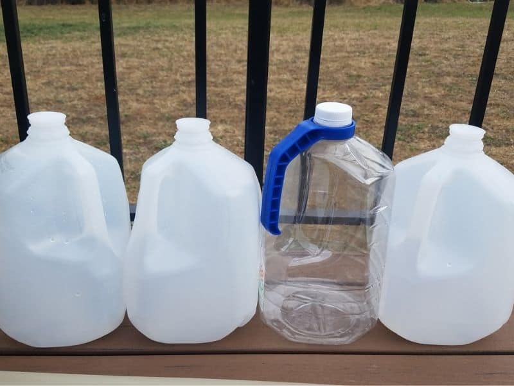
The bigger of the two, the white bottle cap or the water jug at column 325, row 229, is the water jug.
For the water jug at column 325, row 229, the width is 15.5 cm.
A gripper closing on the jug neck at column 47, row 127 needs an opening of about 4.2 cm.
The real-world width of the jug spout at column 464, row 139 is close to 4.4 cm.
